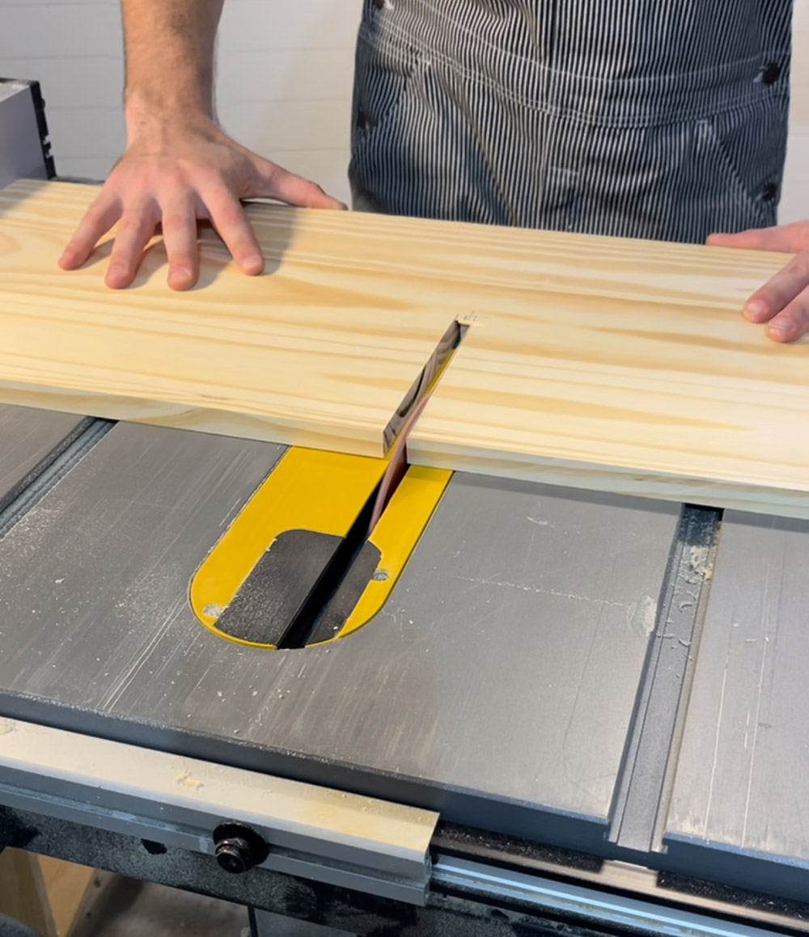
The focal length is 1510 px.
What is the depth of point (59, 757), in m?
0.684
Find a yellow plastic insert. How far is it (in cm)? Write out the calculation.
Pixel: (318, 512)
Edge pixels: (192, 581), (451, 476)
Size in the image = sqrt((451 - 192)^2 + (581 - 476)^2) = 279 px
True size ≈ 14.4 cm
Distance from the camera = focal length * true size / size in the image = 1510 * 14.4 / 279 = 77.9 cm
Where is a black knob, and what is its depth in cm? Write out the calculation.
Pixel: (238, 847)
Edge pixels: (214, 829), (260, 864)
Size in the image = sqrt((260 - 214)^2 + (864 - 829)^2) = 58 px
True size ≈ 2.5 cm
Distance from the camera = focal length * true size / size in the image = 1510 * 2.5 / 58 = 65.1 cm
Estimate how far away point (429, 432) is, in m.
0.810
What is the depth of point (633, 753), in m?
0.672
